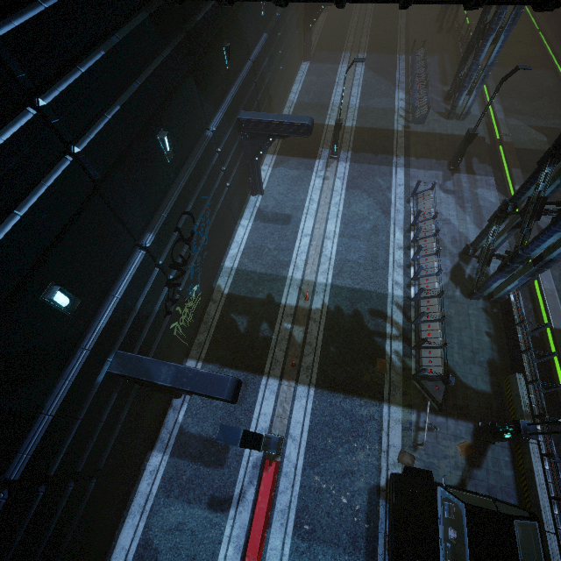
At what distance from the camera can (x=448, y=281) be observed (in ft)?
45.8

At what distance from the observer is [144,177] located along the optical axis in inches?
319

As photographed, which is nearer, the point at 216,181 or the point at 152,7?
the point at 152,7

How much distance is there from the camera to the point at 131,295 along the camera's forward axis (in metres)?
8.08

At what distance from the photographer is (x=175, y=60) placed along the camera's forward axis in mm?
8297

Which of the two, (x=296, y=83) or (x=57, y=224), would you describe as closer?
(x=57, y=224)

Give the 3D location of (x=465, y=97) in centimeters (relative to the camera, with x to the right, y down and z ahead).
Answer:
(1458, -1438, 2206)

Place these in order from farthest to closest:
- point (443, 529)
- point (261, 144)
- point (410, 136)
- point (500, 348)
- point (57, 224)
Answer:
1. point (410, 136)
2. point (261, 144)
3. point (500, 348)
4. point (443, 529)
5. point (57, 224)

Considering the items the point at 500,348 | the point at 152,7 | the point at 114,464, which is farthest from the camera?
the point at 500,348

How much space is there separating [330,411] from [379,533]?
392 cm

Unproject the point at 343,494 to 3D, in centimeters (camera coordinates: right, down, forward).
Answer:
(221, 757, 991)

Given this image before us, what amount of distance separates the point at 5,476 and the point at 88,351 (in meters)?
2.63

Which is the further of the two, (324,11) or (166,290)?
(324,11)

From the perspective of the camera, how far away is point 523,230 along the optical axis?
10.4m

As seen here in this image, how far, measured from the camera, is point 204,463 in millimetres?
10586

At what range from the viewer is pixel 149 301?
29.5 ft

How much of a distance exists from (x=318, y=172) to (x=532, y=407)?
15.9 m

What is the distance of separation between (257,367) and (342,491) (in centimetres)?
540

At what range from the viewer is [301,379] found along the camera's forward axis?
12.0 m

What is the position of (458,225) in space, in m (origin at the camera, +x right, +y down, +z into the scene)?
(9.98, -3.07, 15.70)

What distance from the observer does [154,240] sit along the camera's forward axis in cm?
873

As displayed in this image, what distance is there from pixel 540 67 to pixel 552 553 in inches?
1433

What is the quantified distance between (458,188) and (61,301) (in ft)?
65.9
